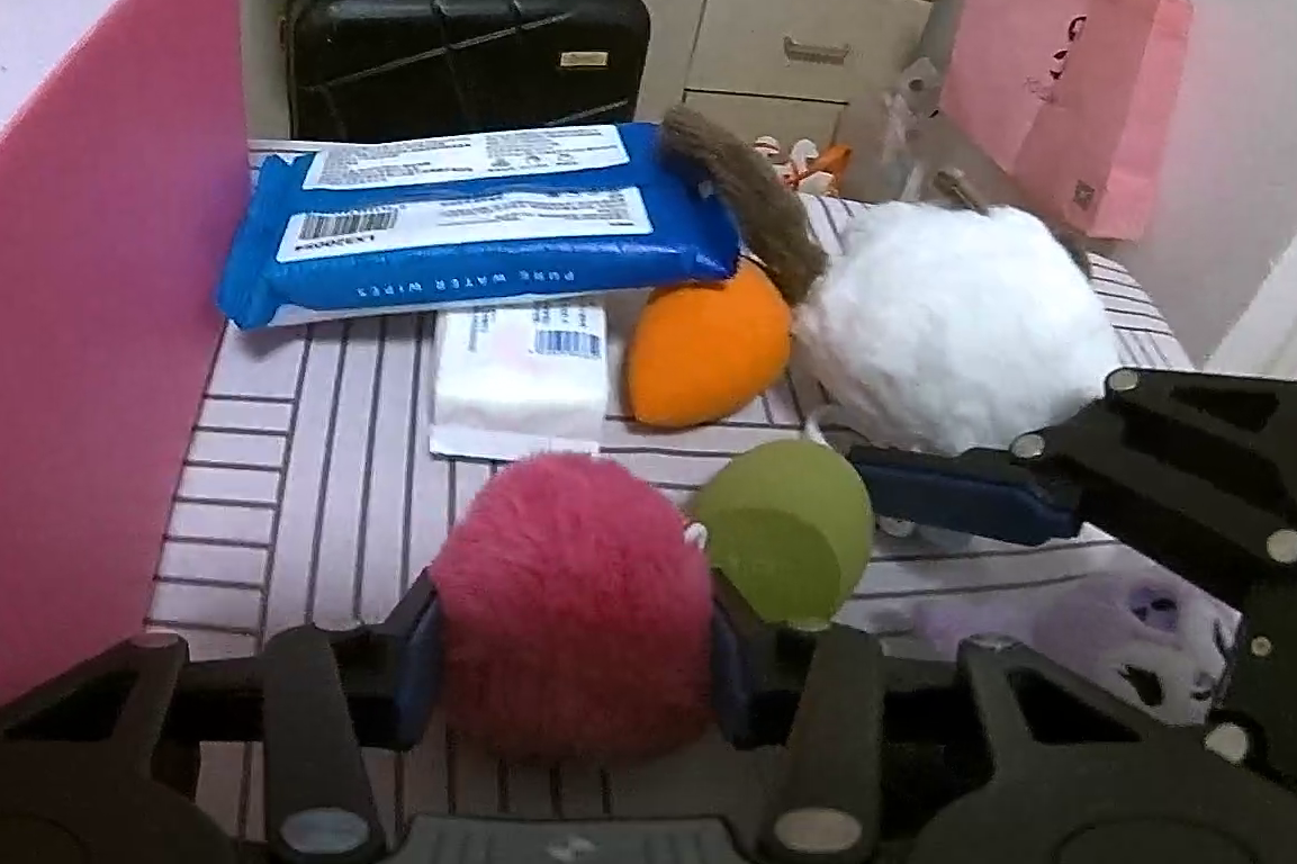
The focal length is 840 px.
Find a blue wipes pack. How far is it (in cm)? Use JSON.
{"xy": [489, 222], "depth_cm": 19.7}
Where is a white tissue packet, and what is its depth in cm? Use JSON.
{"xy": [523, 374], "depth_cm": 19.1}
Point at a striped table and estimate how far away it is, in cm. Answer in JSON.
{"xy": [287, 475], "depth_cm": 18.6}
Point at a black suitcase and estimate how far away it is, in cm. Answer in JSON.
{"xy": [467, 47], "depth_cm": 71.3}
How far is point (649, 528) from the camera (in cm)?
14.1
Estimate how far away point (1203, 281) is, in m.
0.60
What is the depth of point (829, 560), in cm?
15.5
